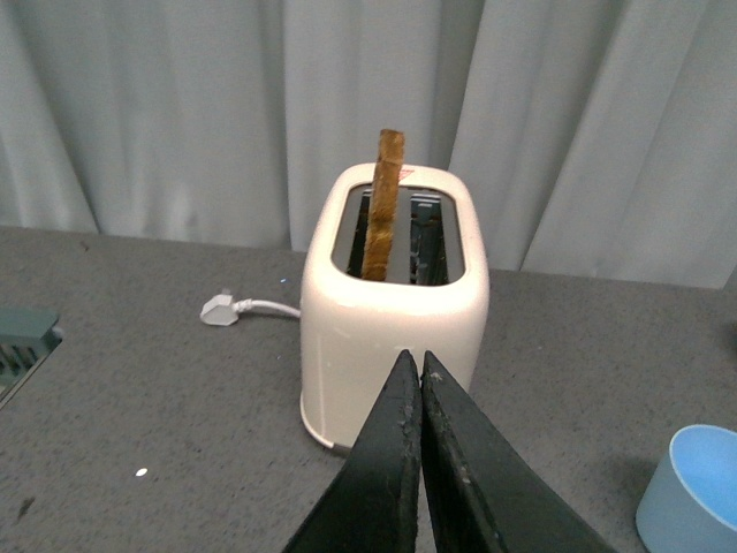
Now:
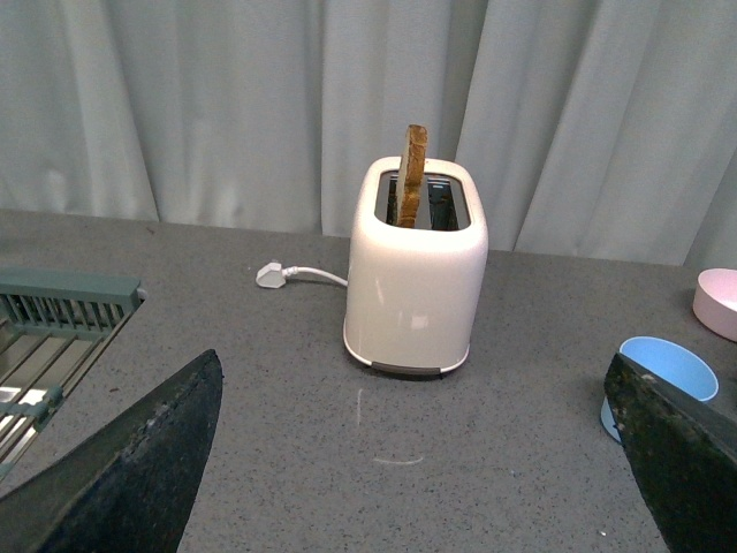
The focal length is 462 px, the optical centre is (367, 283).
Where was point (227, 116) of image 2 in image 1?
[169, 108]
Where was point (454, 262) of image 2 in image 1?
[441, 329]
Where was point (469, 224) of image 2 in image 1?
[462, 271]
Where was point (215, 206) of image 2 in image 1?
[164, 215]
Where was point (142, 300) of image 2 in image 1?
[59, 340]
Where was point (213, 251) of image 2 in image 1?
[157, 273]
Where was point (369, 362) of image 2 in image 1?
[330, 443]
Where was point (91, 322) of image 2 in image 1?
[2, 363]
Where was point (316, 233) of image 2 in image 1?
[284, 248]
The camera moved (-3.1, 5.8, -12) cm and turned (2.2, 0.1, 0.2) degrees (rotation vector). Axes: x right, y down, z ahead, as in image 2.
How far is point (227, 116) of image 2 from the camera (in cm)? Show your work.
Match in image 1: (169, 108)
Lens distortion: small
Without the rotation = (169, 108) rotated by (-2.2, -0.1, -0.2) degrees = (170, 129)
Shift in x = 170 - 227 = -57 px
Pixels from centre = 170 - 367 = -197 px
Depth = (focal length * move right - pixels from centre * move ahead) / shift = (462 * (-3.1) - (-197) * (-12)) / (-57) = (-1432.2 - 2364) / (-57) = -3796.2 / (-57) = 66.6 cm
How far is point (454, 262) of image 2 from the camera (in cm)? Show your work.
Match in image 1: (441, 329)
Lens distortion: small
Without the rotation = (441, 329) rotated by (-2.2, -0.1, -0.2) degrees = (441, 347)
Shift in y = 347 - 262 = 85 px
Pixels from centre = 347 - 283 = 64 px
Depth = (focal length * move down - pixels from centre * move ahead) / shift = (462 * 5.8 - 64 * (-12)) / 85 = (2679.6 - (-768)) / 85 = 3447.6 / 85 = 40.6 cm
